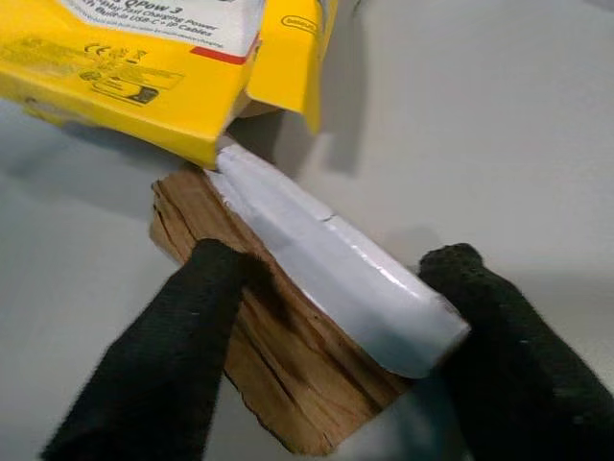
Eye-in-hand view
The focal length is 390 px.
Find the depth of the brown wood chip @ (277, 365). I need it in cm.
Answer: 9.0 centimetres.
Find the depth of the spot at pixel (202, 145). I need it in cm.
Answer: 9.6 centimetres.
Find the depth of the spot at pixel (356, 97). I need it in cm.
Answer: 13.0 centimetres.
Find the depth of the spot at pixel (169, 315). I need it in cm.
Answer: 6.5 centimetres.
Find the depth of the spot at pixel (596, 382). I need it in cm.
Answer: 6.0 centimetres.
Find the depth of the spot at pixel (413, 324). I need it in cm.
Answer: 7.4 centimetres.
